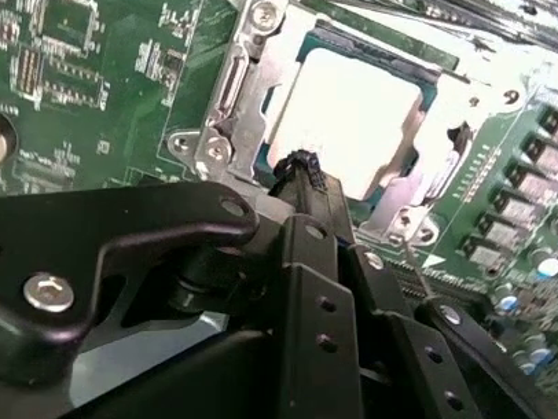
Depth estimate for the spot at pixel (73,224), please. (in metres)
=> 0.086
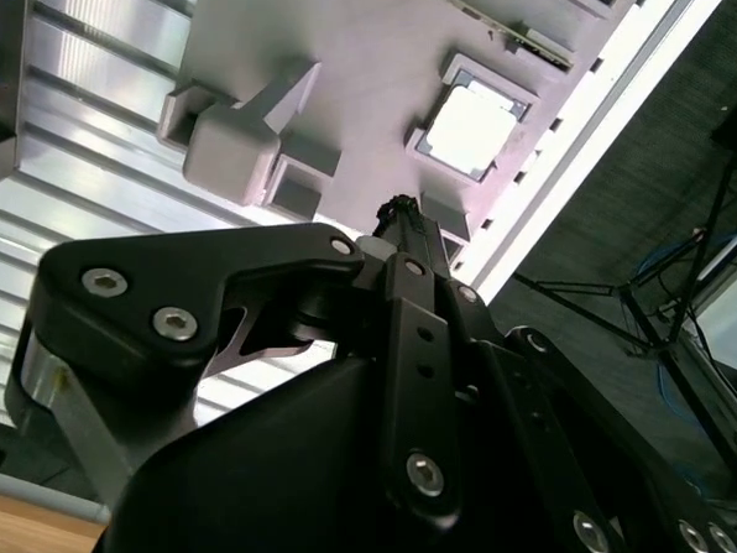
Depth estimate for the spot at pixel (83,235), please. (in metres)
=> 0.373
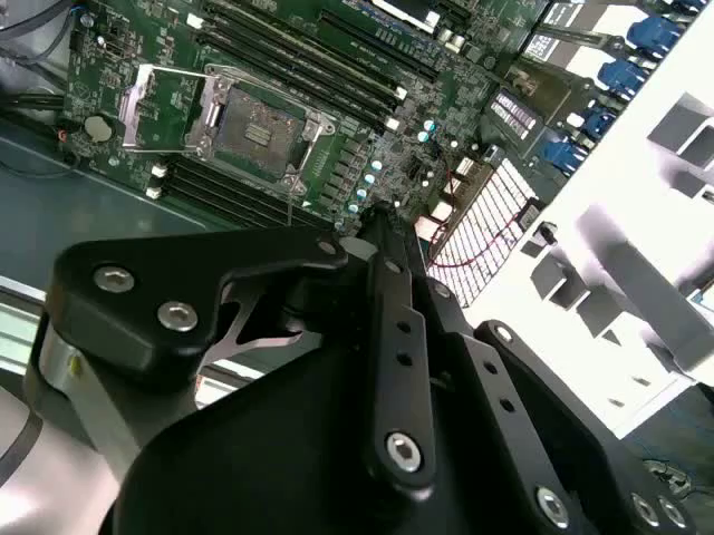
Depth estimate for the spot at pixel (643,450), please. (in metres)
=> 1.813
